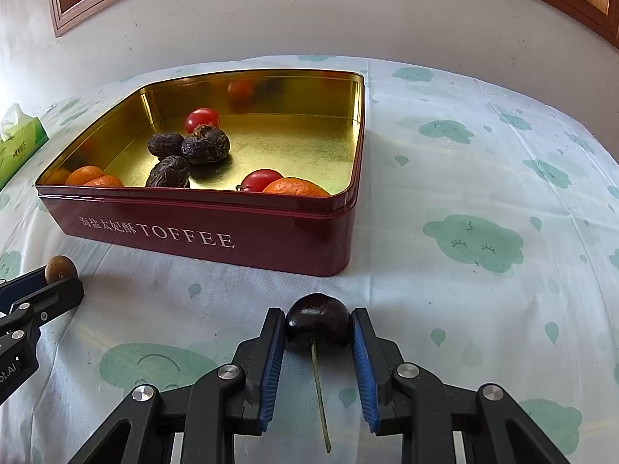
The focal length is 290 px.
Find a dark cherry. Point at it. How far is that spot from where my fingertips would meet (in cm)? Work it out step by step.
Where the fingertips would meet: pixel (318, 324), depth ≈ 12.9 cm
Dark cherry: pixel (318, 317), depth ≈ 10.9 cm
Forward = object depth − fingertip depth = 10.9 − 12.9 = -2.0 cm
Right of the fingertips ≈ 0.0 cm
Down from the fingertips ≈ -0.8 cm
Total distance = √(forward² + right² + down²) = √((-2.0)² + 0.0² + (-0.8)²) = 2.2 cm
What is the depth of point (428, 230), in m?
0.166
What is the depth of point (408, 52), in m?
0.464
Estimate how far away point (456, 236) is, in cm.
16.2
